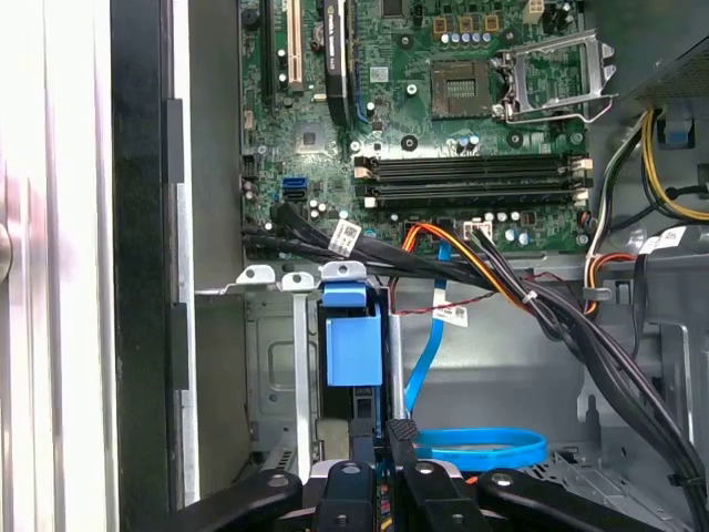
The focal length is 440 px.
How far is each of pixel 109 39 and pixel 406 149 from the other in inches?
7.88

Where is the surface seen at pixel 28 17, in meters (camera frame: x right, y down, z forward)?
(-0.255, -0.200, 0.343)

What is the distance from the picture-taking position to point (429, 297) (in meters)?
0.327

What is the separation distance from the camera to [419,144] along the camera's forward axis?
31.5cm

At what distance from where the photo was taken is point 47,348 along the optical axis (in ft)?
1.110

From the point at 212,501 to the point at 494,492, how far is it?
0.066 metres

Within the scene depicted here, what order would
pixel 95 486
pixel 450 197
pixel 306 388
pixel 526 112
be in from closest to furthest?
pixel 306 388, pixel 450 197, pixel 526 112, pixel 95 486

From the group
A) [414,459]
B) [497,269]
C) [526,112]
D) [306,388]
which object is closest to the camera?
[414,459]

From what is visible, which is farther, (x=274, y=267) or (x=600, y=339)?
(x=274, y=267)

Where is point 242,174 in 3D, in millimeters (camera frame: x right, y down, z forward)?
(-76, -67, 304)

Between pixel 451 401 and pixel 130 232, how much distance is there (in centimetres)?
25.3

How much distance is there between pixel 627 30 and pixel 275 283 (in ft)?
0.892

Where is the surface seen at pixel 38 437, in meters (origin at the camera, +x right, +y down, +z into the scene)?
(-0.243, 0.129, 0.337)

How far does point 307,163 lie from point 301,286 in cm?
16.7

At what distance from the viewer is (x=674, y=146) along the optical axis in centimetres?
31.8

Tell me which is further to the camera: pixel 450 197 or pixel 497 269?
pixel 450 197

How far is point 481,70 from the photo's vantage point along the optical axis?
31.3cm

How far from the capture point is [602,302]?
0.286 metres

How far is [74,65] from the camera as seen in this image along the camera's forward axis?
34.2 centimetres

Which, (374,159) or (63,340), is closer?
(374,159)

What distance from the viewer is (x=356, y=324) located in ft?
0.559

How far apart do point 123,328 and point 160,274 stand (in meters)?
0.023

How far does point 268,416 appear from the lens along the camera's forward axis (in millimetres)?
324
